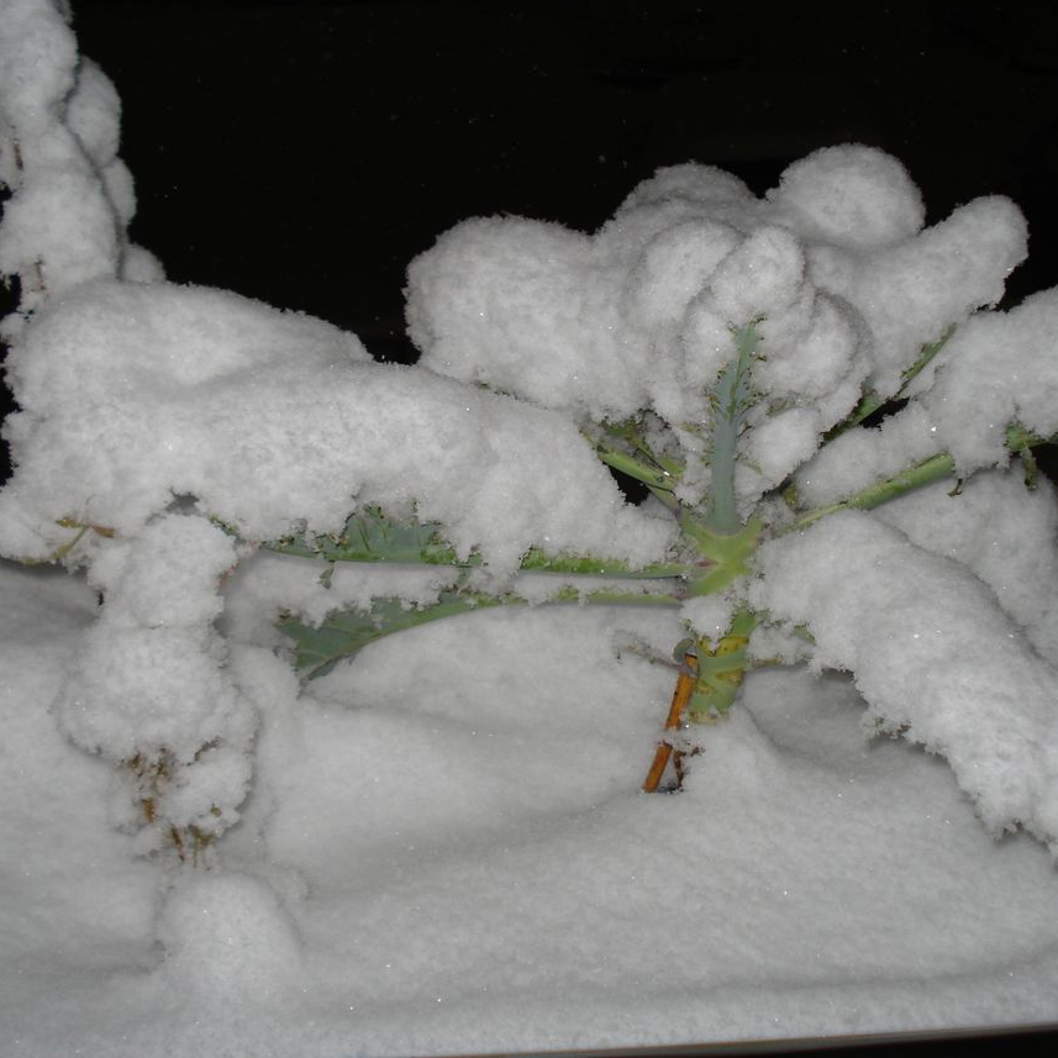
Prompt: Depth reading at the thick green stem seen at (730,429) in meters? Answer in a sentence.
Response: I'd estimate 0.686 m.

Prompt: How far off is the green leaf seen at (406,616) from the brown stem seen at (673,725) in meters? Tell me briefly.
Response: Roughly 0.151 m in a straight line.

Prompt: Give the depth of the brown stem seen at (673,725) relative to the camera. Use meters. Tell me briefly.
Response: Roughly 0.789 m.

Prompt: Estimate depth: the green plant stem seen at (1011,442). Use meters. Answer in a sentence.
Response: It's roughly 0.734 m from the lens.

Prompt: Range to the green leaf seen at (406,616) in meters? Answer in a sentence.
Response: I'd say 0.779 m.

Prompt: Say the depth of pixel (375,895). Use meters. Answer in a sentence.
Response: The camera is 0.727 m from pixel (375,895).

